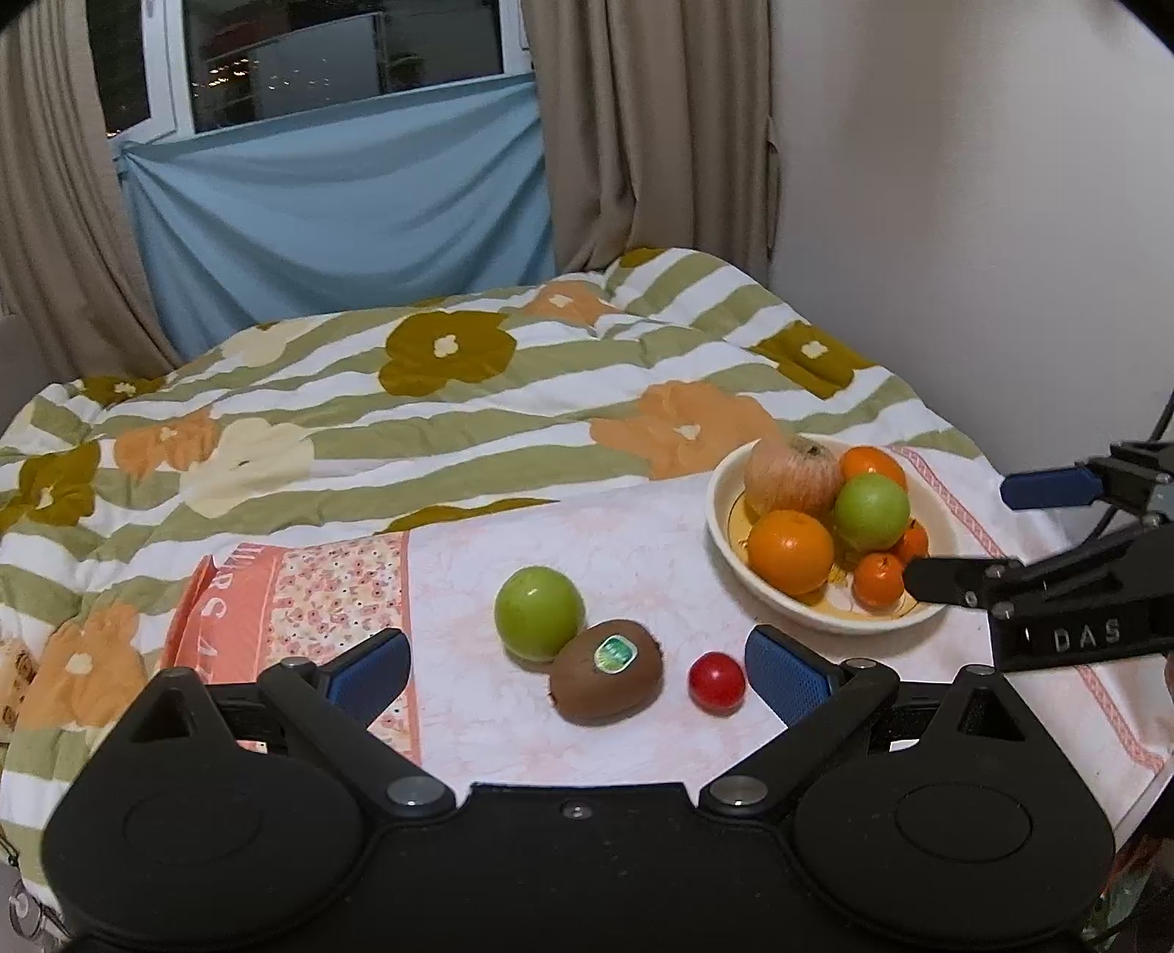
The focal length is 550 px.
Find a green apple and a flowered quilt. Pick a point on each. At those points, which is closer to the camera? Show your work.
Green apple: pixel (540, 603), depth ≈ 29.8 cm
Flowered quilt: pixel (352, 425), depth ≈ 81.4 cm
Comparison: 29.8 < 81.4
Answer: green apple
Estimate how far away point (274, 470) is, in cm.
75.1
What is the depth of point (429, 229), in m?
1.292
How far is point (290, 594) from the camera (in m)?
0.359
